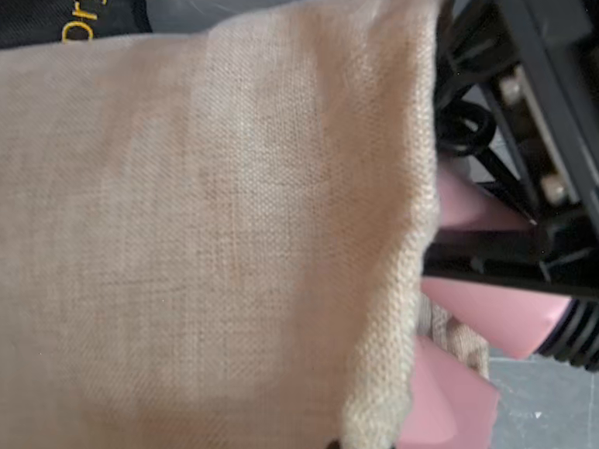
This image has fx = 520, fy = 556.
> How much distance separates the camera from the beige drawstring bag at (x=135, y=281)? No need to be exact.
about 13 centimeters
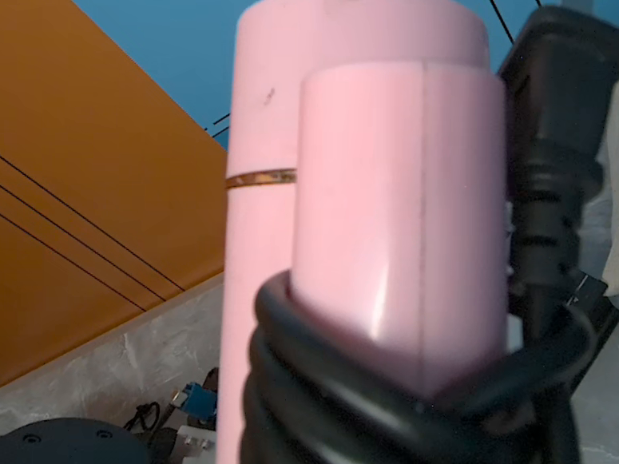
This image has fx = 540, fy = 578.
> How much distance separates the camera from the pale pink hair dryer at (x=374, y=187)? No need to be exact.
about 7 centimeters
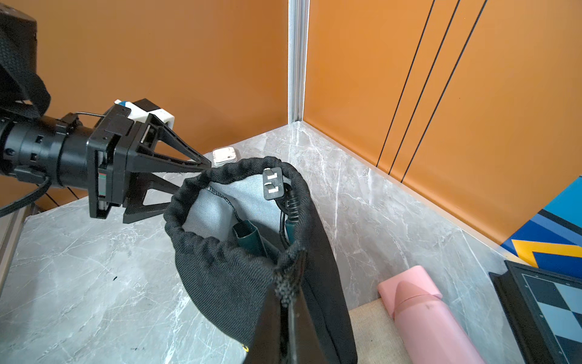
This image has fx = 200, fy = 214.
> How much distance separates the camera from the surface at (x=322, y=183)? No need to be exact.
about 48 centimeters
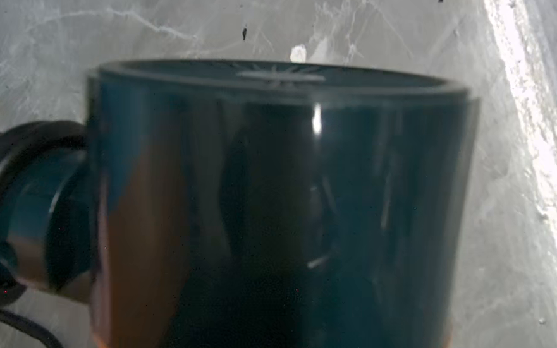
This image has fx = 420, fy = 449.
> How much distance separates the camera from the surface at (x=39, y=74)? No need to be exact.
about 21 centimeters
